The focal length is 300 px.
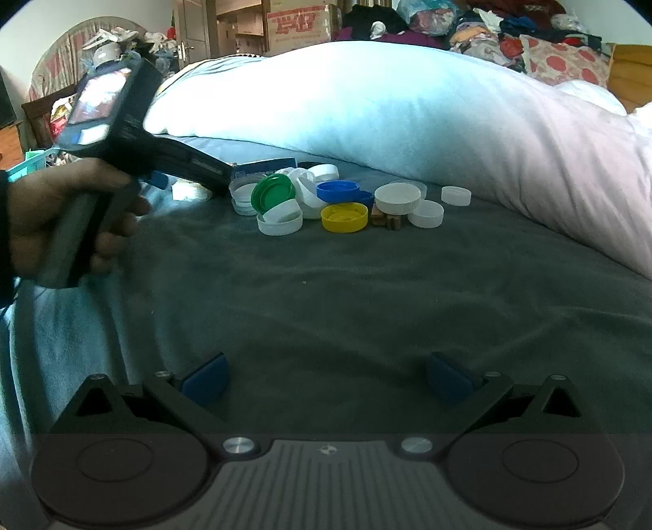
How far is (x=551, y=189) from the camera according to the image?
19.7 cm

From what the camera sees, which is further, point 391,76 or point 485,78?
point 391,76

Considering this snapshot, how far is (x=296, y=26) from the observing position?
1.245m

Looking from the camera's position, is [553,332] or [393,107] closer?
[553,332]

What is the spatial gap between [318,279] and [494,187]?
0.624 feet

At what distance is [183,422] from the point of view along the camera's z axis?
63mm

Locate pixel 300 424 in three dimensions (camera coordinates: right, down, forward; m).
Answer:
(-0.011, 0.057, 0.114)

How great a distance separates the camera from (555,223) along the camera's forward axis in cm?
20.6

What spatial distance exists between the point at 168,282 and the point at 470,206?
0.247 meters

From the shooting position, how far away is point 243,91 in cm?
41.5

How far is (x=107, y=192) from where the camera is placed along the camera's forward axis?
177 millimetres

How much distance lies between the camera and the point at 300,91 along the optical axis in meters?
0.355

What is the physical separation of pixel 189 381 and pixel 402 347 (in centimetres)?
9.4

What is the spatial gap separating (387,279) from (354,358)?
0.054 meters

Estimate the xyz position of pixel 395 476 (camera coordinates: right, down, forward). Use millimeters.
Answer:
(12, 36, 48)

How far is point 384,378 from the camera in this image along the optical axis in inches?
5.05

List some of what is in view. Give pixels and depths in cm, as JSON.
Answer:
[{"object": "yellow cap", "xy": [344, 217], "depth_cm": 21.5}, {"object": "blue cap", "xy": [340, 191], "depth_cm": 22.0}, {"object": "green cap", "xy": [273, 193], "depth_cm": 22.6}]

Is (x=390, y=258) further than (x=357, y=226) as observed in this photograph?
No
